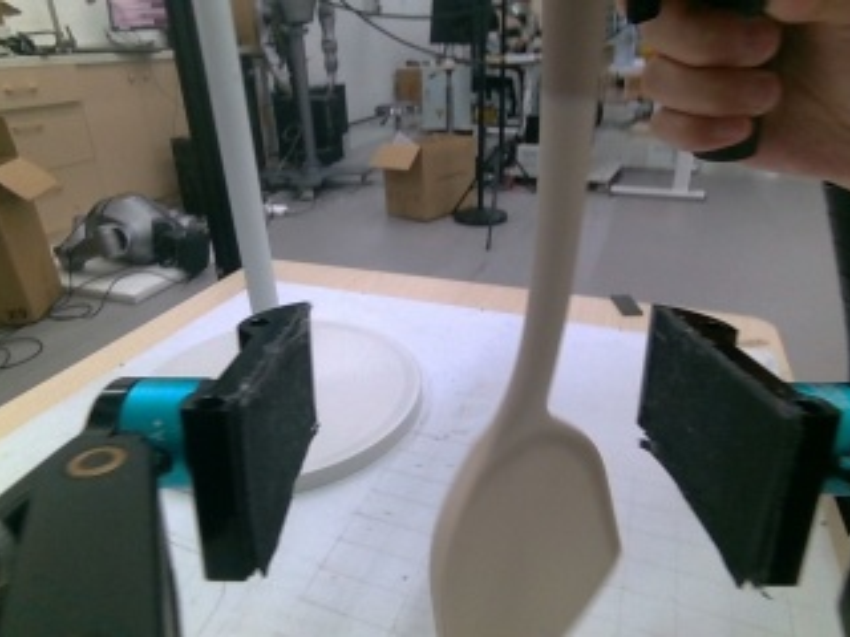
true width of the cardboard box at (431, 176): 48.6 cm.
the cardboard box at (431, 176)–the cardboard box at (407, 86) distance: 148.9 cm.
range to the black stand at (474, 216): 300.8 cm.
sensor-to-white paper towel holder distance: 42.0 cm.
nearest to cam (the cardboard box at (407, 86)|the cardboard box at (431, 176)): The cardboard box at (431, 176).
